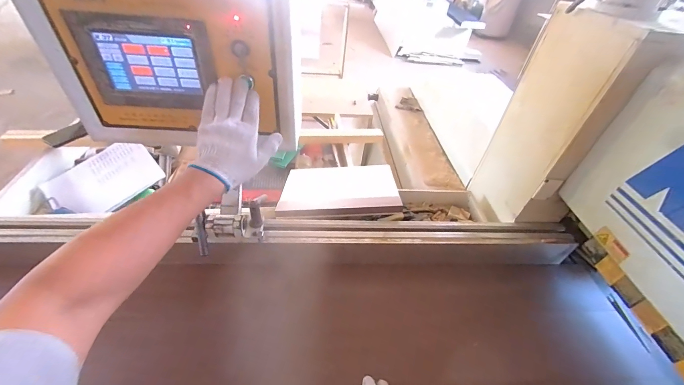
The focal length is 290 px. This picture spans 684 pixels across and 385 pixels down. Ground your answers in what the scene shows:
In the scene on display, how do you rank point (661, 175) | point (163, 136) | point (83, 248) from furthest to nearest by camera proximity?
point (163, 136)
point (661, 175)
point (83, 248)

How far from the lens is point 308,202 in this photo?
2.667ft

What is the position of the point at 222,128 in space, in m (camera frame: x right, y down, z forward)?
(-0.186, -0.100, 0.457)

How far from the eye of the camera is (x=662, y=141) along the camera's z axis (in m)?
0.501

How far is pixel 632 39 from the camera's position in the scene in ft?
1.657

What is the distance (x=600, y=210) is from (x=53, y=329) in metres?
0.875

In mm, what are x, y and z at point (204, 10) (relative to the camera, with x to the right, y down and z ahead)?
(-216, -285, 460)

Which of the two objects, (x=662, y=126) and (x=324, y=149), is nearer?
(x=662, y=126)

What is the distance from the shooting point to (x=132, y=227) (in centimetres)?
35.2

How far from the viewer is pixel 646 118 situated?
0.522m

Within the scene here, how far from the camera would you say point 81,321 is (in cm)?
30.9

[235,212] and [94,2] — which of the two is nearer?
[94,2]

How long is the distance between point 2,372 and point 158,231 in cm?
17.8

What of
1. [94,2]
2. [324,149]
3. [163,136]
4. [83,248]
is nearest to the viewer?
[83,248]

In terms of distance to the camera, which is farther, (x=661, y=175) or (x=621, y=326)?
(x=621, y=326)

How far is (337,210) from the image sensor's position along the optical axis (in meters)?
0.787

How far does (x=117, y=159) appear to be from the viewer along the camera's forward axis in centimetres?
93.2

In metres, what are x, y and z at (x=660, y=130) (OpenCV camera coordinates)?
(0.547, -0.106, 0.504)

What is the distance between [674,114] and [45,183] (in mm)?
1515

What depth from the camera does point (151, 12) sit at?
0.456m

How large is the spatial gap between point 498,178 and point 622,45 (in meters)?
0.396

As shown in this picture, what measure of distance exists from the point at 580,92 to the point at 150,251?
0.820 metres

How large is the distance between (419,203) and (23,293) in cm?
83.4
